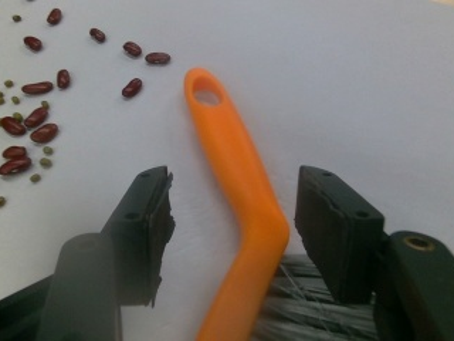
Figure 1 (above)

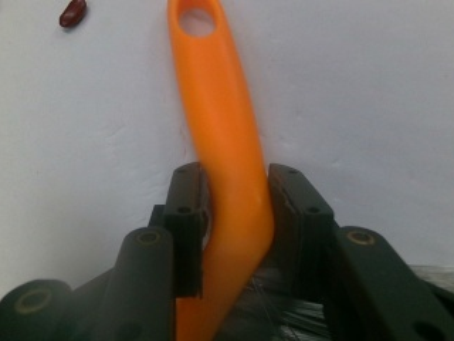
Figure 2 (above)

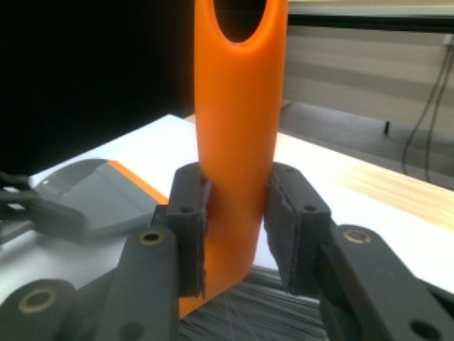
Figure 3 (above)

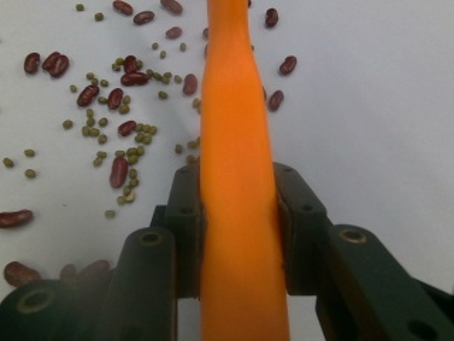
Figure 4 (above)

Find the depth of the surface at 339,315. around 2.5 inches
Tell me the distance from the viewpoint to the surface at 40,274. around 5.1 inches
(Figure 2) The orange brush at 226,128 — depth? around 3.6 inches
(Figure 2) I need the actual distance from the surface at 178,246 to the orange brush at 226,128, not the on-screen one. around 1.5 inches
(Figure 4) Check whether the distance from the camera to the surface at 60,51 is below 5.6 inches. no
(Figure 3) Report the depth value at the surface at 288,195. around 3.3 inches
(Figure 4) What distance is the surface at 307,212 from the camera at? around 3.0 inches
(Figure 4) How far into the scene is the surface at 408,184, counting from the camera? around 7.1 inches
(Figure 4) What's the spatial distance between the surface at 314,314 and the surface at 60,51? around 8.0 inches
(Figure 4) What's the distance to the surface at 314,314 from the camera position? around 5.6 inches
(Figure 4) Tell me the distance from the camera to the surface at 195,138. around 6.7 inches
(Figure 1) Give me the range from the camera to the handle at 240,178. around 5.6 inches
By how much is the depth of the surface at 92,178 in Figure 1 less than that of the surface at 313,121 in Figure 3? 71.1 inches
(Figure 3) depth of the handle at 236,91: around 3.1 inches
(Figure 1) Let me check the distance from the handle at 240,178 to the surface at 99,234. around 3.1 inches
